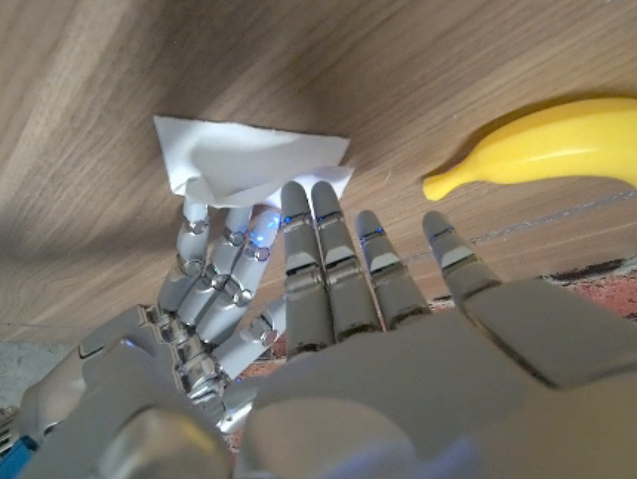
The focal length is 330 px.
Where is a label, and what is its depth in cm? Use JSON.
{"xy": [249, 156], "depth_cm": 18.2}
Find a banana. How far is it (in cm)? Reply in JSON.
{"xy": [577, 141], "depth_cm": 16.6}
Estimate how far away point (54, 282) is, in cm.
35.9
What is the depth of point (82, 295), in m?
0.415
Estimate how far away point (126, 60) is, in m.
0.131
